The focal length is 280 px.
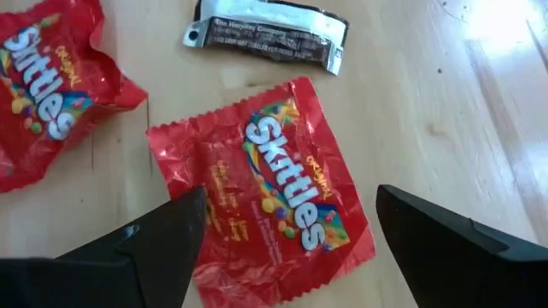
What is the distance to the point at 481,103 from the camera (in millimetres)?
143

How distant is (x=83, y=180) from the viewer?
113 millimetres

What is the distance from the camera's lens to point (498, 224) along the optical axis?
0.129 meters

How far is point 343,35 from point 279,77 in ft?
0.123

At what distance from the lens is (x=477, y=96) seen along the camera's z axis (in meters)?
0.144

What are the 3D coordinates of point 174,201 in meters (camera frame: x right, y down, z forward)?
(-0.031, 0.015, 0.088)

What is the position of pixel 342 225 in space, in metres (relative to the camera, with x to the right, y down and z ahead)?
(0.028, 0.029, 0.115)

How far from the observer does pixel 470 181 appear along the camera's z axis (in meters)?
0.132

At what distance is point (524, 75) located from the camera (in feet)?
0.493

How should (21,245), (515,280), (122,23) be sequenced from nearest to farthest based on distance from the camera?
(515,280)
(21,245)
(122,23)

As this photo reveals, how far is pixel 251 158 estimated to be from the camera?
4.53 inches

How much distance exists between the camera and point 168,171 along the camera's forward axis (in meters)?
0.112

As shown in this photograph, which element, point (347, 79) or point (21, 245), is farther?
point (347, 79)

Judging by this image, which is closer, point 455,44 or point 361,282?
point 361,282

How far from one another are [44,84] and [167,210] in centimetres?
7.4

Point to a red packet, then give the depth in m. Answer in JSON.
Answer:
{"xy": [274, 202], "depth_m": 0.112}

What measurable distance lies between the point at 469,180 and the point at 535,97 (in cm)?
6.5

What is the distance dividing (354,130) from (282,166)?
0.134 ft
